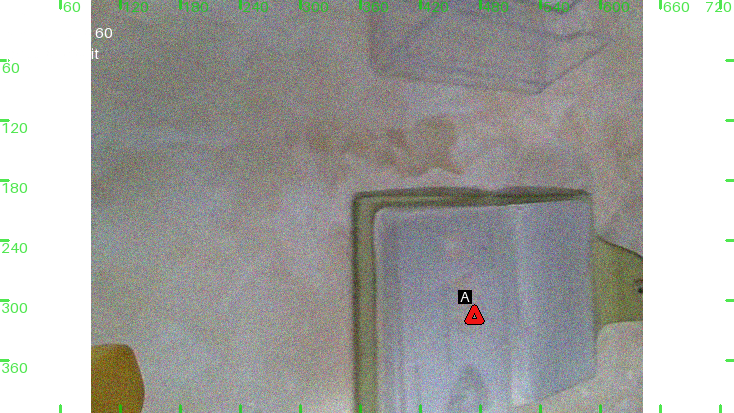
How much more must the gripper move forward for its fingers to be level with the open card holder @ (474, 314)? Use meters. 0.111 meters
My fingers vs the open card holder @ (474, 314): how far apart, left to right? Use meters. Right: 0.034 meters
